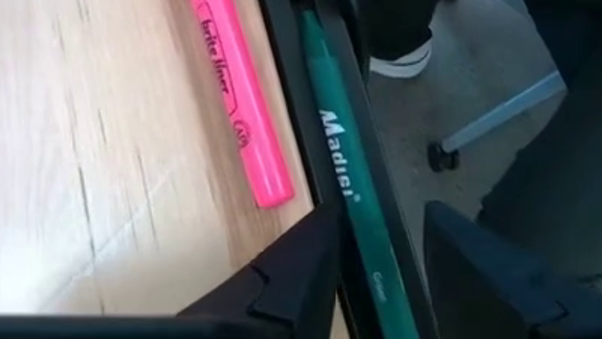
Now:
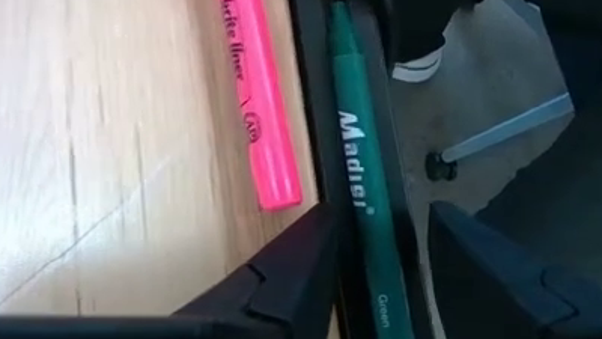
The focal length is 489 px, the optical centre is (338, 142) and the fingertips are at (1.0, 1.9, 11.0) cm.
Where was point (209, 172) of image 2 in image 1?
[208, 180]
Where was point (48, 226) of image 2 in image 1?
[68, 244]
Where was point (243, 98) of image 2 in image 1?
[230, 109]
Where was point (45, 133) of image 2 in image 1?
[55, 158]
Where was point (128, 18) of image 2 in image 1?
[118, 47]
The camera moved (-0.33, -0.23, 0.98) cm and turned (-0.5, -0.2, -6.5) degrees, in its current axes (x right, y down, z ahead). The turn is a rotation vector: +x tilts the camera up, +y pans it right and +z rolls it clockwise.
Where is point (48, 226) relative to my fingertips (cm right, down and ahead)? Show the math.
Same point in image 1: (68, 244)
Lens distortion: small
Without the rotation = (68, 244) rotated by (0.5, 0.2, 6.5) degrees = (61, 208)
Shift in y = 208 - 226 = -18 px
Pixels from centre = 208 - 142 = 66 px
Depth = (focal length * move down - pixels from centre * move ahead) / shift = (489 * (-0.23) - 66 * 0.98) / (-18) = (-112.47 - 64.68) / (-18) = -177.15 / (-18) = 9.8 cm
Right of the camera = (x - centre x) * depth / focal length = (48 - 338) * 9.8 / 489 = -5.8 cm
Down from the camera = (y - centre y) * depth / focal length = (226 - 142) * 9.8 / 489 = 1.7 cm
Offset = (right, down, depth) - fingertips = (-5.8, 1.7, 9.8) - (1.0, 1.9, 11.0) = (-6.8, -0.2, -1.2) cm
Is that point where the fingertips would close? no
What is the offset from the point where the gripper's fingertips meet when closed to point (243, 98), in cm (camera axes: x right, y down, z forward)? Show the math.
Same point in image 1: (230, 109)
Lens distortion: small
Without the rotation = (230, 109) rotated by (0.5, 0.2, 6.5) degrees = (236, 93)
Shift in x = 236 - 243 = -7 px, too small to triangulate
Estimated depth: about 9.7 cm
Right of the camera = (x - centre x) * depth / focal length = (243 - 338) * 9.7 / 489 = -1.9 cm
Down from the camera = (y - centre y) * depth / focal length = (98 - 142) * 9.7 / 489 = -0.9 cm
Offset = (right, down, depth) - fingertips = (-1.9, -0.9, 9.7) - (1.0, 1.9, 11.0) = (-2.9, -2.8, -1.3) cm
Is that point where the fingertips would close? no
